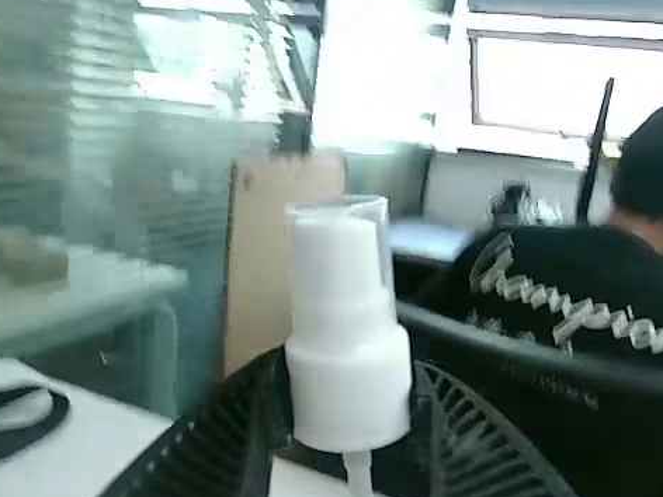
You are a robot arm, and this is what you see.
farther target (point (54, 289), point (628, 274)): point (54, 289)
point (152, 142) z-depth (millimeters): 1155
point (54, 289)–point (152, 142) distance (millimeters): 304
depth reading for point (561, 30) (millimeters): 2034
